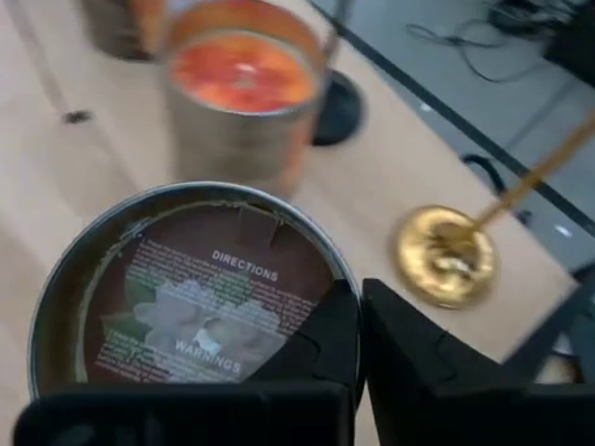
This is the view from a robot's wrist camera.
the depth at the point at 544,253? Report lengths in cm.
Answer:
27.2 centimeters
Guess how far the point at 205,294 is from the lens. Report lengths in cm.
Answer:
12.5 centimeters
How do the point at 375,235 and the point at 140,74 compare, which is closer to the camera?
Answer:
The point at 375,235
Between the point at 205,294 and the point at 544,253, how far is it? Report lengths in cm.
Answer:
24.1 centimeters
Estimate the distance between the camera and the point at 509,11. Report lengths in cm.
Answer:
214.6 centimeters
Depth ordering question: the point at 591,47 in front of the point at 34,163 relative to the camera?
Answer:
No
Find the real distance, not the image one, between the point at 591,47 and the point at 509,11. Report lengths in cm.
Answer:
44.9 centimeters
